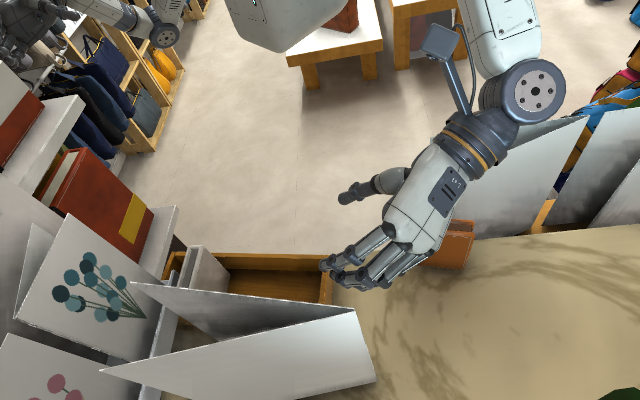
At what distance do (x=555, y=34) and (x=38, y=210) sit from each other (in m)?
3.012

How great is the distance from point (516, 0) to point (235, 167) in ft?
6.780

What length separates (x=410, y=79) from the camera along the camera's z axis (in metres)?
2.433

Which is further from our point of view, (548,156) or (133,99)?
(133,99)

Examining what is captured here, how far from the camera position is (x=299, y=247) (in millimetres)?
1813

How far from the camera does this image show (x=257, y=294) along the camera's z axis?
54.6 centimetres

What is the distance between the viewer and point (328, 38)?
2.130 m

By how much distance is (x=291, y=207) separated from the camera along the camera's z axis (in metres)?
1.975

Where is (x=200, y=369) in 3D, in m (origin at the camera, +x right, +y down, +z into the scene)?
(-0.098, 0.140, 0.293)

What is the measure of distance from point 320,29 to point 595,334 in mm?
2181

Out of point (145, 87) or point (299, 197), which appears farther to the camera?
point (145, 87)

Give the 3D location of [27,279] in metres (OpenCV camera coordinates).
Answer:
(-0.265, 0.072, 0.322)

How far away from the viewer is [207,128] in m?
2.542

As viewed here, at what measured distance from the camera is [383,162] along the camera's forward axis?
204.0 cm

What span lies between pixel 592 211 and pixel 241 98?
2425 mm

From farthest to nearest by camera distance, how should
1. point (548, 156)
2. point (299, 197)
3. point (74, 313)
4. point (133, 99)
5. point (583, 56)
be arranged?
point (133, 99) > point (583, 56) > point (299, 197) > point (548, 156) > point (74, 313)

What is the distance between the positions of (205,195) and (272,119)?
713 mm

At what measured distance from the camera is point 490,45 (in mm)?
317

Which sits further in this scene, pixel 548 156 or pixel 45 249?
pixel 548 156

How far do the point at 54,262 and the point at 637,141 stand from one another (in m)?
0.755

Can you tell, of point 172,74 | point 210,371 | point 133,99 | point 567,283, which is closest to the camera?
point 210,371

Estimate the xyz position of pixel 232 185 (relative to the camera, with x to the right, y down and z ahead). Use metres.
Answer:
(-0.532, -0.088, 2.162)

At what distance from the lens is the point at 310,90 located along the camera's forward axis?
8.447 ft
